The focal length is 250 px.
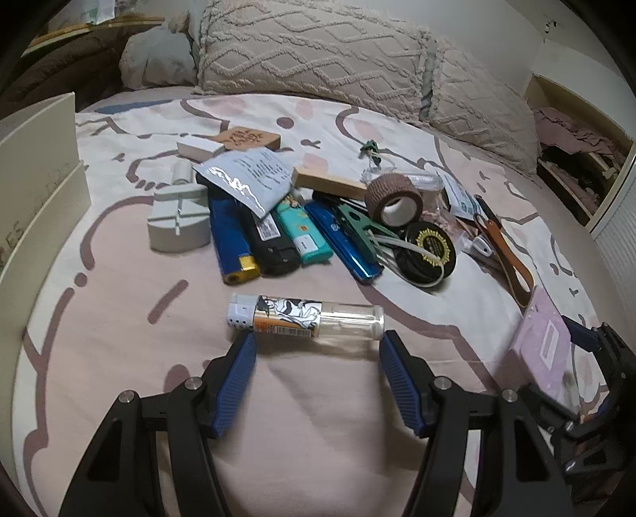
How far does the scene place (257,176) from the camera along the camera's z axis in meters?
0.179

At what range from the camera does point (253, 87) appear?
48.7 centimetres

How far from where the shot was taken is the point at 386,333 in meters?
0.113

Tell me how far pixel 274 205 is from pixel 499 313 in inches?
8.18

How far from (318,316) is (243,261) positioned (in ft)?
0.203

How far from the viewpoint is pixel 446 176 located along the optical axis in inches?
9.51

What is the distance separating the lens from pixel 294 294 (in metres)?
0.147

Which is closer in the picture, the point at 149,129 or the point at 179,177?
the point at 179,177

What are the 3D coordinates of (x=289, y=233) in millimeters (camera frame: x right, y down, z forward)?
(-18, -27, 166)

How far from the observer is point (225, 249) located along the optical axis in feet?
0.496

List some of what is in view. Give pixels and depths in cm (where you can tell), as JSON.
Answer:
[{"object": "clear lighter", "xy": [306, 320]}, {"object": "brown tape roll", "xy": [394, 197], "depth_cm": 16.0}, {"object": "foil sachet", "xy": [247, 179], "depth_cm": 16.9}, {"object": "black round tin", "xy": [431, 247], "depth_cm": 16.6}, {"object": "open cream box", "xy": [36, 167]}, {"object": "grey block", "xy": [179, 223], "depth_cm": 14.0}]

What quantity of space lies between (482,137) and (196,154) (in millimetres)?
915

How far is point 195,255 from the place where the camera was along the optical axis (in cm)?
15.2

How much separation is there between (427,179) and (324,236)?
11.0 cm

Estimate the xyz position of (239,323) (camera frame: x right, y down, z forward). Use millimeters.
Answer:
(-37, 25, 116)

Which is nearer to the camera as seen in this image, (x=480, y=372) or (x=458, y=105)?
(x=480, y=372)

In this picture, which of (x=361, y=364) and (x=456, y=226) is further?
(x=456, y=226)

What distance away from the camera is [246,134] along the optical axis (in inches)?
9.98
